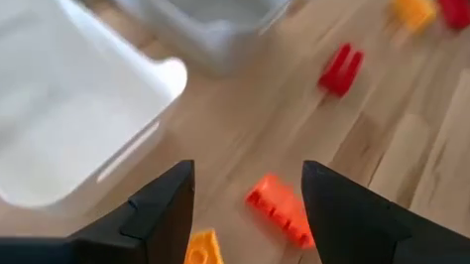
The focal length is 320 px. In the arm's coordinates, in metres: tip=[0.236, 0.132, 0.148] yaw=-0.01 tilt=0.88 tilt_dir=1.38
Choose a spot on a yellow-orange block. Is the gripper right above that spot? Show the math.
Yellow-orange block: at (202, 263)
Spot straight below the gripper: (196, 244)
Offset right in the image ≈ 0.005 m
Offset up in the image ≈ -0.013 m
Image right, in the arm's axes = (cos(yaw), sin(yaw)) = (cos(-0.01), sin(-0.01)) = (1.000, -0.010)
Image up, in the arm's axes = (-sin(yaw), cos(yaw)) = (0.010, 1.000)
Move = offset right * image right + offset up * image up = 0.005 * (1.000, -0.010) + (-0.013) * (0.010, 1.000) = (0.005, -0.013) m
Goal = tip + move = (0.236, 0.132) + (0.005, -0.013) = (0.241, 0.119) m
Length of the move = sqrt(0.005^2 + (-0.013)^2) = 0.014 m
Lined up (within 0.02 m)? 0.014 < 0.02, so yes
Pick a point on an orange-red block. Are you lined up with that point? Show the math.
Orange-red block: at (280, 208)
Spot straight below the gripper: (196, 244)
Offset right in the image ≈ 0.064 m
Offset up in the image ≈ 0.027 m
Image right, in the arm's axes = (cos(yaw), sin(yaw)) = (cos(-0.01), sin(-0.01)) = (1.000, -0.010)
Image up, in the arm's axes = (-sin(yaw), cos(yaw)) = (0.010, 1.000)
Move = offset right * image right + offset up * image up = 0.064 * (1.000, -0.010) + 0.027 * (0.010, 1.000) = (0.064, 0.026) m
Goal = tip + move = (0.236, 0.132) + (0.064, 0.026) = (0.300, 0.158) m
Length of the move = sqrt(0.064^2 + 0.026^2) = 0.069 m
Lined up (within 0.02 m)? 0.069 >= 0.02, so no
